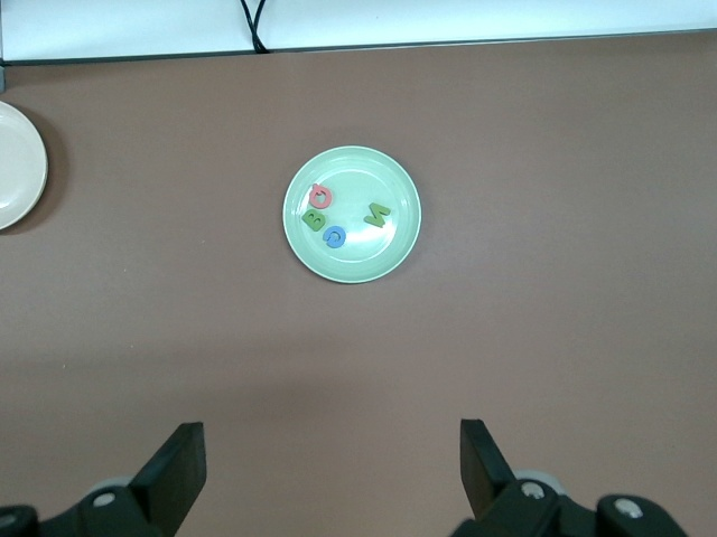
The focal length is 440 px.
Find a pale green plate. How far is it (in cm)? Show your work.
Location: (388, 254)
Opposite edges: (303, 166), (400, 263)
Size in the image = √((400 − 303)² + (263 − 166)²) = 137 px
Actual size ≈ 20.0 cm
Distance from the camera = focal length × actual size ÷ size in the image = 440 × 20.0 ÷ 137 = 64.2 cm
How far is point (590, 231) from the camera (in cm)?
65.1
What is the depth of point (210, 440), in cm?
63.6
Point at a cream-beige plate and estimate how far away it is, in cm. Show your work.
Location: (15, 167)
Opposite edges: (24, 114), (24, 216)
Size in the image = 216 − 114 = 102 px
Actual size ≈ 15.0 cm
Distance from the camera = focal length × actual size ÷ size in the image = 440 × 15.0 ÷ 102 = 64.7 cm
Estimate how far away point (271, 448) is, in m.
0.636
